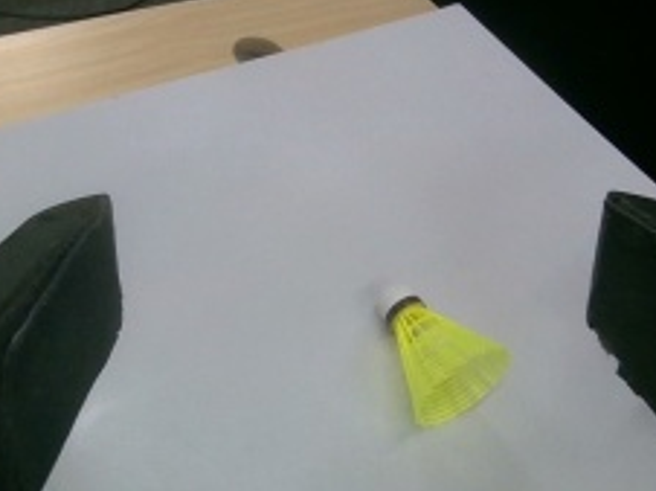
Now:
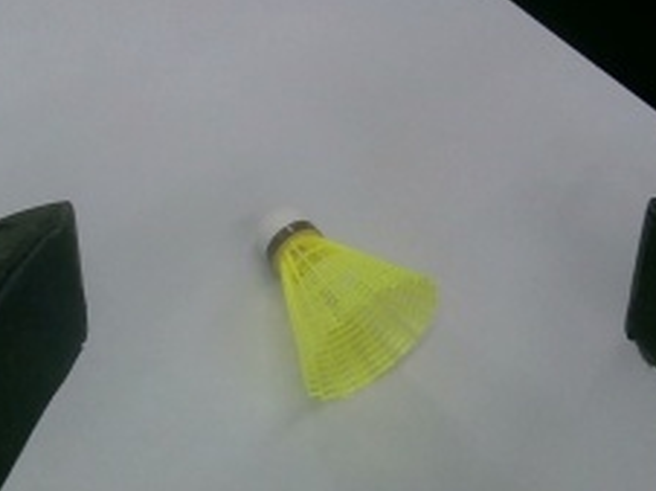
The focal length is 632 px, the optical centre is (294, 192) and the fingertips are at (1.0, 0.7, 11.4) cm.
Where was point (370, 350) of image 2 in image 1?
[455, 393]
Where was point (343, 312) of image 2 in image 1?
[442, 367]
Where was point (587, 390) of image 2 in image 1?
[611, 437]
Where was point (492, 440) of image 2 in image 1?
[539, 467]
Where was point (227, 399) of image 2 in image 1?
[356, 420]
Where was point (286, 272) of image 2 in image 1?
[401, 333]
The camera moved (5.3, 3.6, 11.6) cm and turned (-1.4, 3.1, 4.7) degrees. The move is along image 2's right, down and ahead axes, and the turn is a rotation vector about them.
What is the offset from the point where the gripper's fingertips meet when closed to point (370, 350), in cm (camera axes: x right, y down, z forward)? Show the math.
Match in image 1: (455, 393)
Lens distortion: small
Without the rotation = (455, 393) rotated by (1.4, -3.1, -4.7) degrees = (433, 362)
Parallax in x = 433 - 370 = 63 px
Pixels from centre = 433 - 294 = 139 px
Depth = (focal length · move right - pixels from centre · move ahead) / parallax = (632 · 5.3 - 139 · 11.6) / 63 = (3349.6 - 1612.4) / 63 = 1737.2 / 63 = 27.6 cm
Right of the camera = (x - centre x) · depth / focal length = (370 - 294) · 27.6 / 632 = 3.3 cm
Down from the camera = (y - centre y) · depth / focal length = (350 - 192) · 27.6 / 632 = 6.9 cm
Offset = (right, down, depth) - fingertips = (3.3, 6.9, 27.6) - (1.0, 0.7, 11.4) = (2.3, 6.2, 16.2) cm
Is that point where the fingertips would close? no
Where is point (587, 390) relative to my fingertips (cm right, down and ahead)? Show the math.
Match in image 1: (611, 437)
Lens distortion: small
Without the rotation = (611, 437) rotated by (1.4, -3.1, -4.7) degrees = (584, 389)
Parallax in x = 584 - 587 = -3 px, too small to triangulate
Depth by eye ≈ 30.3 cm
Right of the camera ≈ 14.2 cm
Down from the camera ≈ 9.6 cm
Offset = (right, down, depth) - fingertips = (14.2, 9.6, 30.3) - (1.0, 0.7, 11.4) = (13.2, 8.9, 18.9) cm
Is that point where the fingertips would close? no
